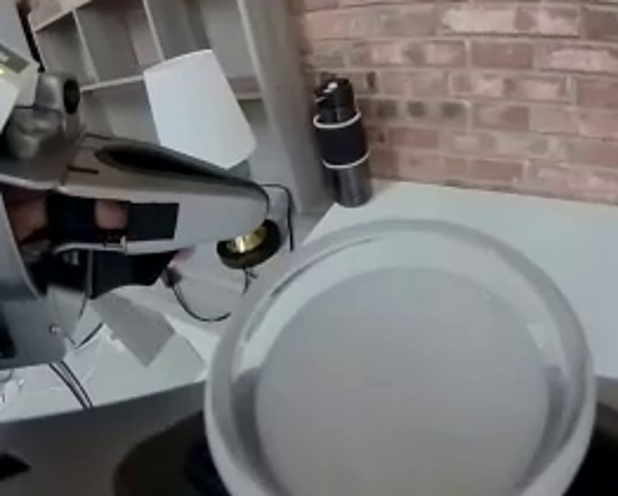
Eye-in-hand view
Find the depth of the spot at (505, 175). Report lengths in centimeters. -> It's roughly 61.7 cm from the lens.
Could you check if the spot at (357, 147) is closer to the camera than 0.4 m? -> no
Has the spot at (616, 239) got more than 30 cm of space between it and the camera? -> yes
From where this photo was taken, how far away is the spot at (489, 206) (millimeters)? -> The spot at (489, 206) sits about 625 mm away.
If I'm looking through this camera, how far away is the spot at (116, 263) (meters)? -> Roughly 0.216 m from the viewpoint.
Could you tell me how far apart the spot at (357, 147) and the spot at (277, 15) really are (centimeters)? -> Straight line: 29.3 cm.
